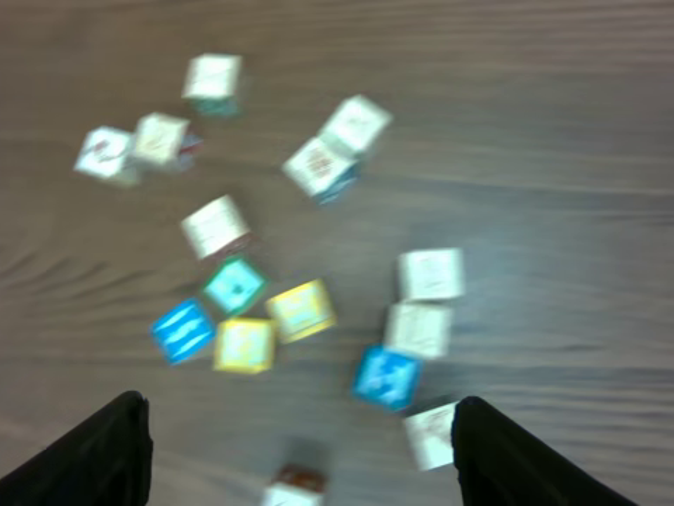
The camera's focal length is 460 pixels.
On a mirror-reversed display of this view, which side of the whitish cube near (101, 163) would the numbered block near (298, 308) show up on, left or right?
left
To tow the whitish cube near (101, 163) toward the nearer side edge of the picture, do you pull it left?
yes
If y increases upward from the bottom of the image, is the y of the whitish cube near (101, 163) minus the y of the numbered block near (298, 308) negative or positive?
positive
